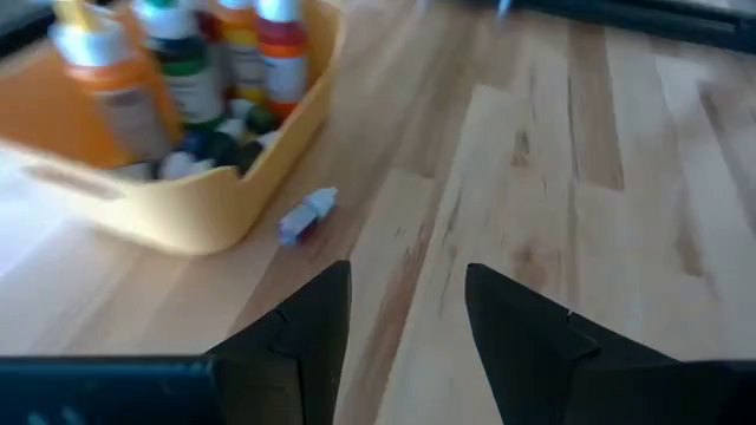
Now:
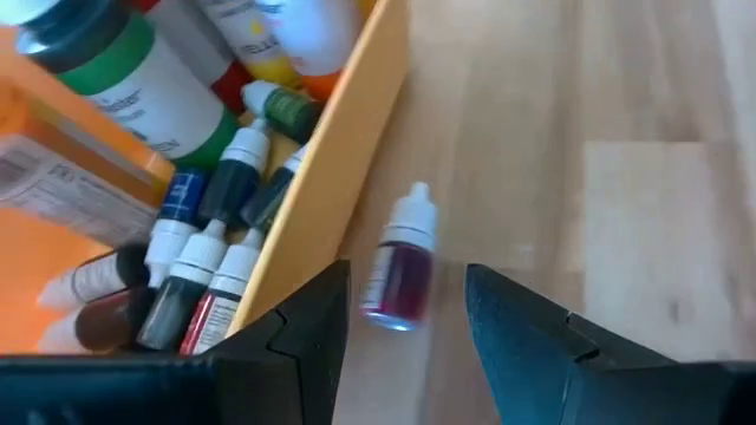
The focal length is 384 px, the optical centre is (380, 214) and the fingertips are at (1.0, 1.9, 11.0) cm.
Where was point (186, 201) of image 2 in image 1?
[196, 146]
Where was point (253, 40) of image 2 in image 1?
[250, 77]
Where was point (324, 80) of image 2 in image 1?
[278, 108]
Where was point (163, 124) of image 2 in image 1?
[199, 103]
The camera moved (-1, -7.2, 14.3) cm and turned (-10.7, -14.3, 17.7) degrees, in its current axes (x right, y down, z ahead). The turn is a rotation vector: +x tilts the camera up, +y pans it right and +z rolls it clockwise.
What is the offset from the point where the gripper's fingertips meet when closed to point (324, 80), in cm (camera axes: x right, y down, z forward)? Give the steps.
Same point in image 1: (278, 108)
Lens distortion: small, but the shift is too small to rely on once the turn is undone
Depth by eye ≈ 15.1 cm
Right of the camera = (x - centre x) * depth / focal length = (324 - 380) * 15.1 / 384 = -2.2 cm
Down from the camera = (y - centre y) * depth / focal length = (80 - 214) * 15.1 / 384 = -5.3 cm
From the fingertips = (right, down, depth) - fingertips = (-2.2, -5.3, 15.1) - (1.0, 1.9, 11.0) = (-3.2, -7.2, 4.1) cm
Between the fingers? no
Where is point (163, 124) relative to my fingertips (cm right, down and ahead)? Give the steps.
Same point in image 1: (199, 103)
Lens distortion: small
With the camera's turn undone = (199, 103) rotated by (10.7, 14.3, -17.7) degrees = (264, 81)
Parallax in x = 264 - 163 = 101 px
Pixels from centre = 264 - 380 = -116 px
Depth = (focal length * move right - pixels from centre * move ahead) / parallax = (384 * (-1) - (-116) * 14.3) / 101 = (-384 - (-1658.8)) / 101 = 1274.8 / 101 = 12.6 cm
Right of the camera = (x - centre x) * depth / focal length = (163 - 380) * 12.6 / 384 = -7.1 cm
Down from the camera = (y - centre y) * depth / focal length = (124 - 214) * 12.6 / 384 = -3.0 cm
From the fingertips = (right, down, depth) - fingertips = (-7.1, -3.0, 12.6) - (1.0, 1.9, 11.0) = (-8.1, -4.9, 1.6) cm
Between the fingers? no
